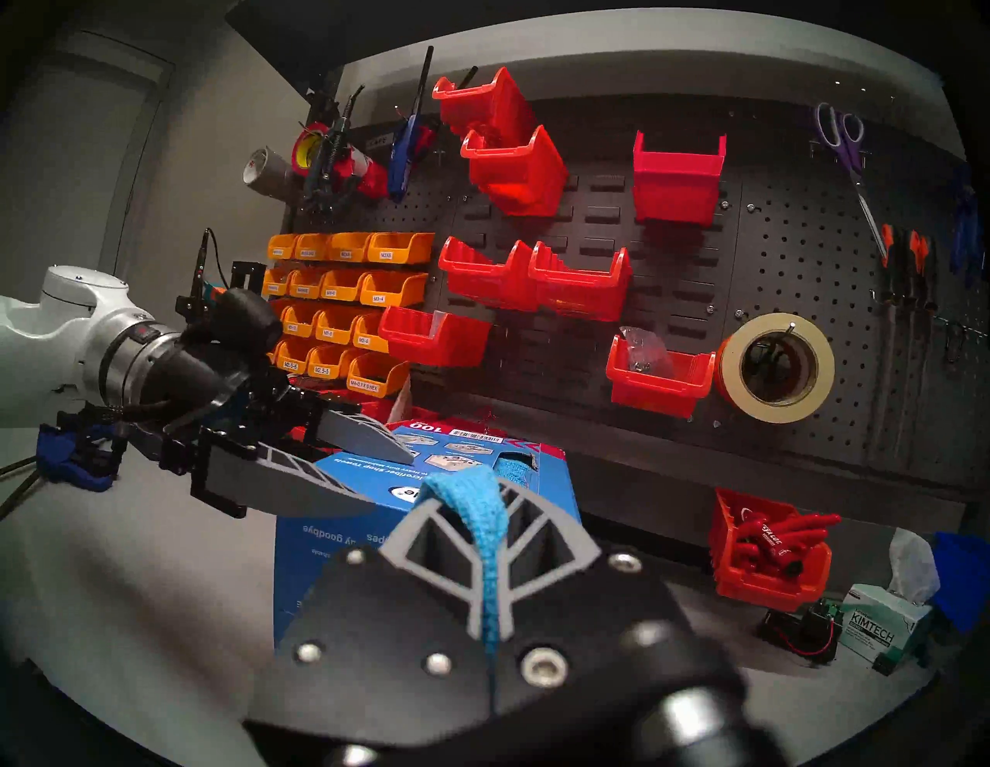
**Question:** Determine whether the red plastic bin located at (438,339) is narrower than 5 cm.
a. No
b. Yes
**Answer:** a.

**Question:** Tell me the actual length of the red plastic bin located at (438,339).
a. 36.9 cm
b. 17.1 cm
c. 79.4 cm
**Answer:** b.

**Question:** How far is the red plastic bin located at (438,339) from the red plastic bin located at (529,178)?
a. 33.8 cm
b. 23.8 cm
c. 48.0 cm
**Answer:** b.

